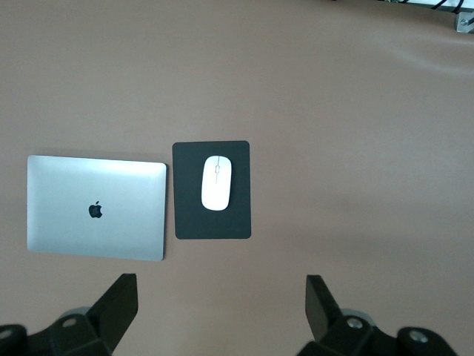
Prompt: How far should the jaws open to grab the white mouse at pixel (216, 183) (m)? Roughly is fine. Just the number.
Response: 0.06

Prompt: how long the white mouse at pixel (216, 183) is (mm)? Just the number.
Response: 113

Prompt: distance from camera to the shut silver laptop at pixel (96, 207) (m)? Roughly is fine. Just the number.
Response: 0.61

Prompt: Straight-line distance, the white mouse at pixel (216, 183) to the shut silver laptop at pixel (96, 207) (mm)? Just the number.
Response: 266

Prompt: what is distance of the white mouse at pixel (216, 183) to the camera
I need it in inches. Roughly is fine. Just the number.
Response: 23

